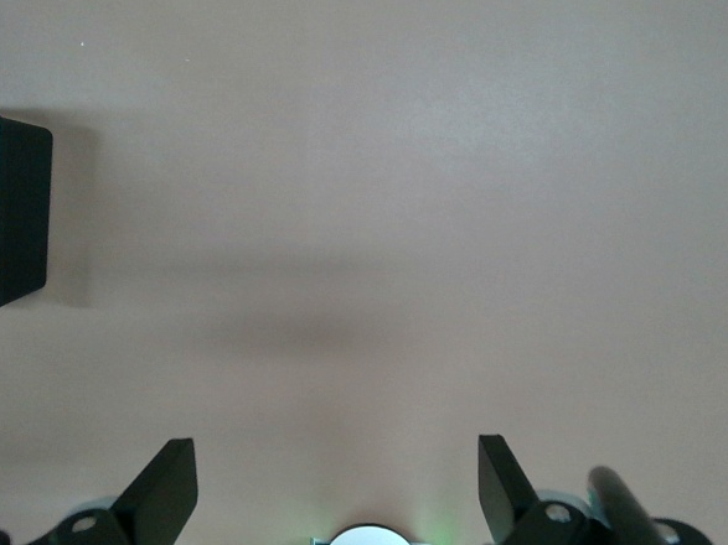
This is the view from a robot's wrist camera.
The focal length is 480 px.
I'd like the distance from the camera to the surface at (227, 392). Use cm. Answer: 69.7
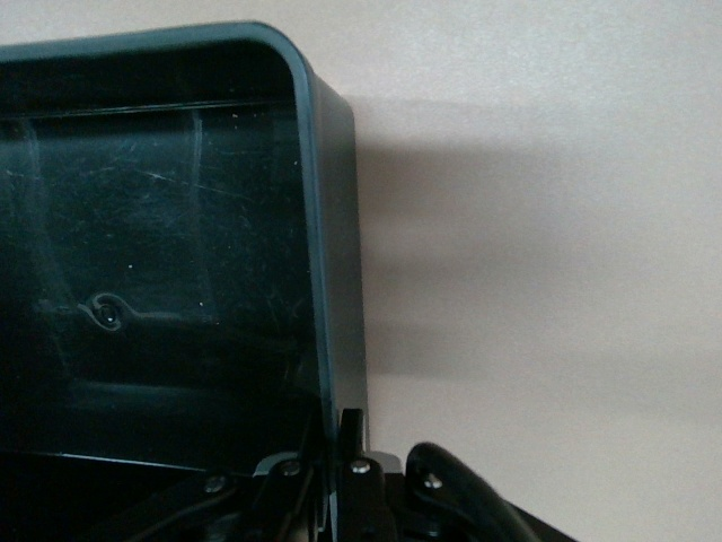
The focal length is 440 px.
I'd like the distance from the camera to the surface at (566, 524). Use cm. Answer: 25.5
